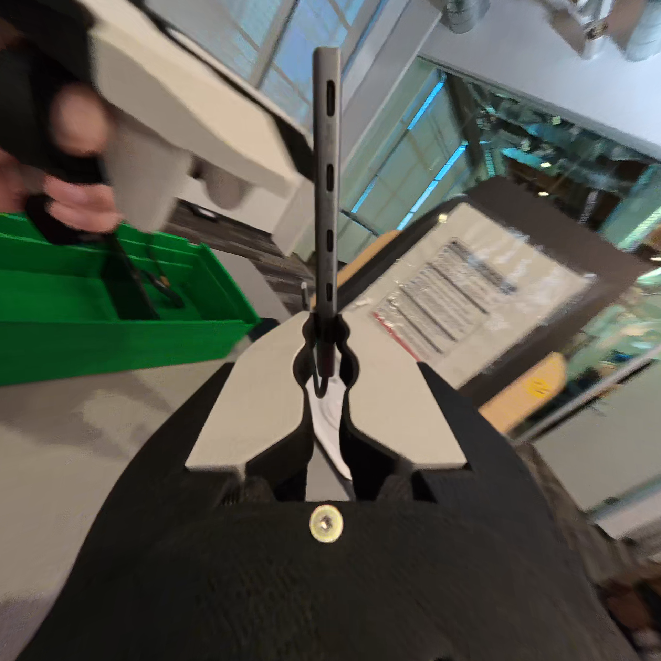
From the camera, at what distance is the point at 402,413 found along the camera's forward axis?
0.251ft

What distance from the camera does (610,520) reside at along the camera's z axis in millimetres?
2864

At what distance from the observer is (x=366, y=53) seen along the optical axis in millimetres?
2768

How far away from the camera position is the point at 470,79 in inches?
100.87

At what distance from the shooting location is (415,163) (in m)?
4.496

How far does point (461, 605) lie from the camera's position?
1.62 inches

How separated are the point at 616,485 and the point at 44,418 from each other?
4.555 metres

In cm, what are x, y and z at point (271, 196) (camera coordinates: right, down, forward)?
(-69.6, -158.1, 327.0)

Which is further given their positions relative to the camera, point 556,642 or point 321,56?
point 321,56

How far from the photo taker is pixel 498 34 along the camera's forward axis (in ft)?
7.678

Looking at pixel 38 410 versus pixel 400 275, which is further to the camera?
pixel 400 275

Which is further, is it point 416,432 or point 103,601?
point 416,432

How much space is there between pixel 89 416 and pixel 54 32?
340 millimetres

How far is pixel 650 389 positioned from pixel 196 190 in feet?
17.542

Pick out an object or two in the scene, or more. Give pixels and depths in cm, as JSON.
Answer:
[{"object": "slim dark-grey slotted hub", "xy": [326, 171], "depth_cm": 10.0}, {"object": "green plastic bin", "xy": [118, 323], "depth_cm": 28.3}]

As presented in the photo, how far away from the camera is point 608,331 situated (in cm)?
390.5

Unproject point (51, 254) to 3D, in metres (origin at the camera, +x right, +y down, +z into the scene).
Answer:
(-0.379, -0.102, 0.376)

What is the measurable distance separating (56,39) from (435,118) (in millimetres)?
5263
